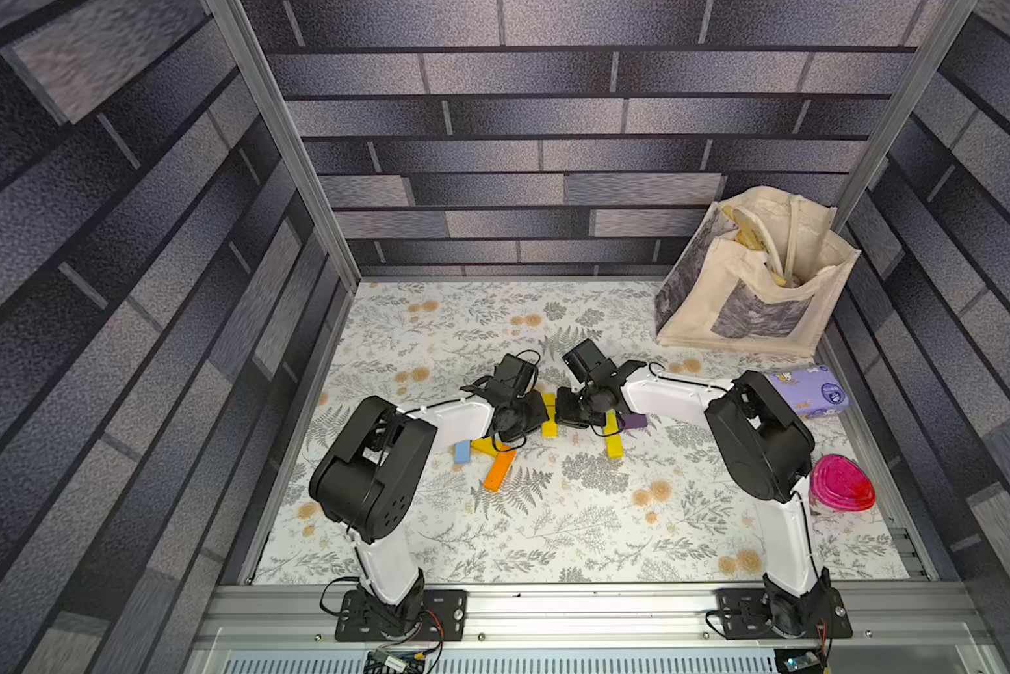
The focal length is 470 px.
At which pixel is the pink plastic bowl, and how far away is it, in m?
(836, 480), 0.798 m
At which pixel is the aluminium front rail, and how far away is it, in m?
(645, 617), 0.769 m
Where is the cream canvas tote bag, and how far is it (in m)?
(753, 275), 0.886 m
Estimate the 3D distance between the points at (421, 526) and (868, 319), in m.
1.008
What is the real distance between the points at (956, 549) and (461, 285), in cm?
112.9
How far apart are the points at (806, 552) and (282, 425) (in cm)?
95.9
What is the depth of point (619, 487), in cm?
89.3
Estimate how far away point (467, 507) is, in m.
0.870
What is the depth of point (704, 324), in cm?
102.9
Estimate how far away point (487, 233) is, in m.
1.175
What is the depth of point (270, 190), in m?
0.925
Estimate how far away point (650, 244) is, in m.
1.200
